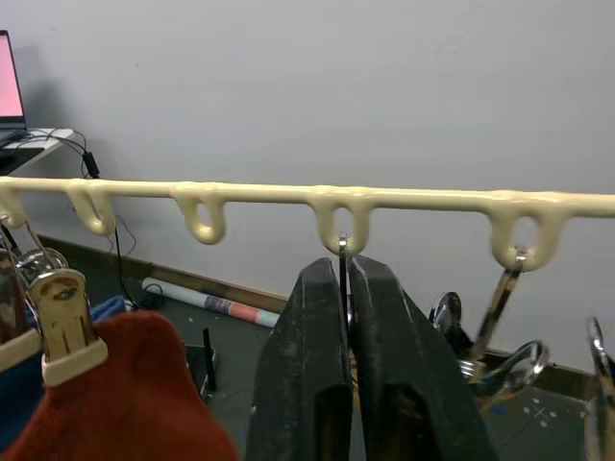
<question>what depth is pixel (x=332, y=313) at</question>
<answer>around 7.2 centimetres</answer>
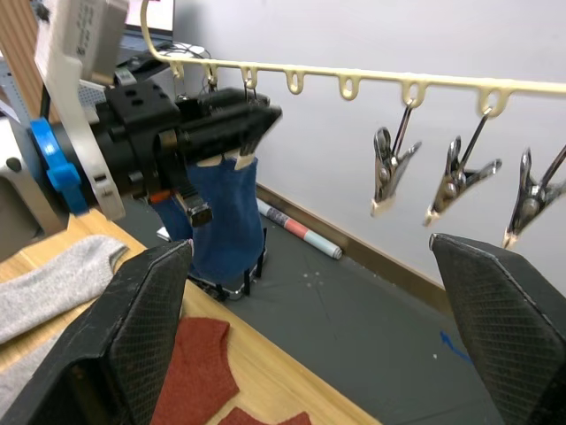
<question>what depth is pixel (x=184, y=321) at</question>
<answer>around 36.7 centimetres</answer>
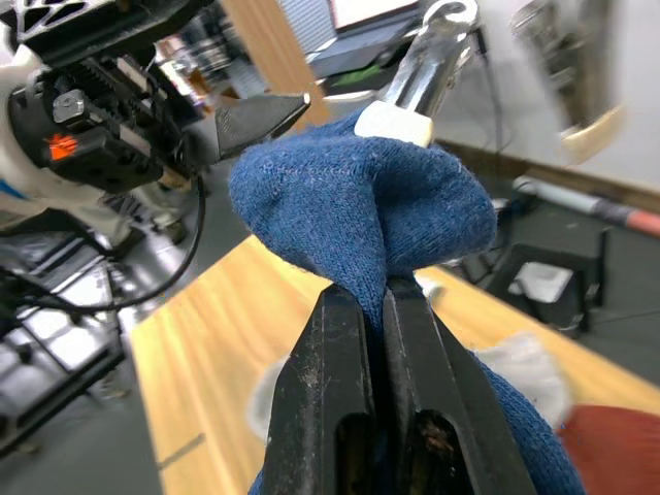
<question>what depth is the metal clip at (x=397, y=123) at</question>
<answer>around 11.4 centimetres</answer>
